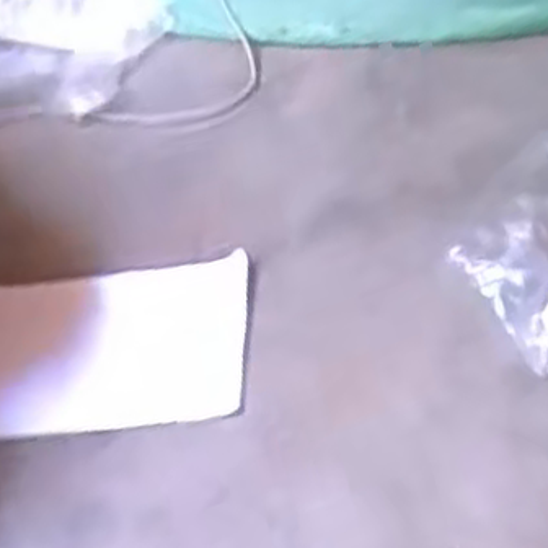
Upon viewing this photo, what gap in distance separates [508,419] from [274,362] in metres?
0.21

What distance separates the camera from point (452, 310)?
1.01m

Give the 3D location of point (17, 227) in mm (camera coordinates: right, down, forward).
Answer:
(-257, -48, 1159)

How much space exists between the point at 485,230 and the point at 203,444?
1.119 ft

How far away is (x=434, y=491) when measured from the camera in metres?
0.88

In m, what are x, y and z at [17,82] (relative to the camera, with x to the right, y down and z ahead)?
(-0.341, -0.255, 1.515)

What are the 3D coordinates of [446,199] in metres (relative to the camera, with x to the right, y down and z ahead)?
(0.175, -0.075, 1.140)

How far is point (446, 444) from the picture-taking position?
2.979 ft

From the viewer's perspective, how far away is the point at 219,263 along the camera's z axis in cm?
112.4

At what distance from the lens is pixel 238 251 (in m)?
1.12

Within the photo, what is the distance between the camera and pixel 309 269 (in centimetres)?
111.8

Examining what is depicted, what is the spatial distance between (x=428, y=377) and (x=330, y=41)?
60.1cm

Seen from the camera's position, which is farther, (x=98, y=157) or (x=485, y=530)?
(x=98, y=157)

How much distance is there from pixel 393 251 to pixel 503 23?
1.412ft

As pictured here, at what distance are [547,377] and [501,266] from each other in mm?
115

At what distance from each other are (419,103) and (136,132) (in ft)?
1.12

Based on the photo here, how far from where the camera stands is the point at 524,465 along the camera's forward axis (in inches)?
35.10

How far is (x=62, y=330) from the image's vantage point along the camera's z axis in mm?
1127

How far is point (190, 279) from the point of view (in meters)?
1.13

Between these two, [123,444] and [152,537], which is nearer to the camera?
[152,537]

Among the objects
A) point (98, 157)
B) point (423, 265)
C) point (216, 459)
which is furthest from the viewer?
point (98, 157)

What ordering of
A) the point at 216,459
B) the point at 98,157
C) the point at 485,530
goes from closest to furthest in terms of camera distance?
the point at 485,530 → the point at 216,459 → the point at 98,157

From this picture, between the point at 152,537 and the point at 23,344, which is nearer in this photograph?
the point at 152,537
